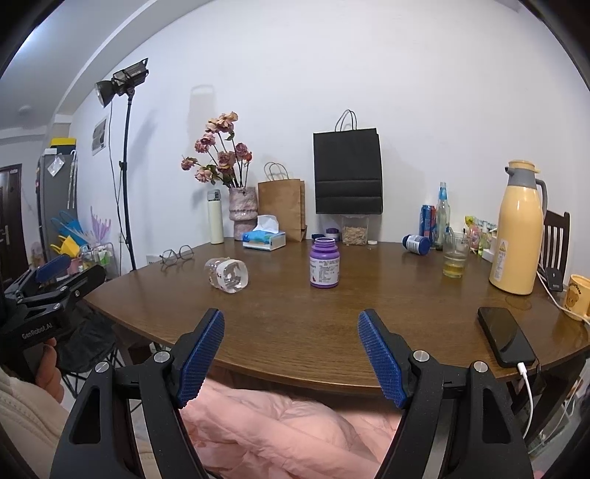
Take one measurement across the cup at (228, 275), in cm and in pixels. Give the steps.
Physical span ≈ 9.0 cm
Edge pixels: (207, 275), (248, 275)
Span in the image = 248 - 207 = 41 px
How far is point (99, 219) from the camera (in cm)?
159.0
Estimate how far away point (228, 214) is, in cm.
110.2
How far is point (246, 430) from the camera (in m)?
0.192
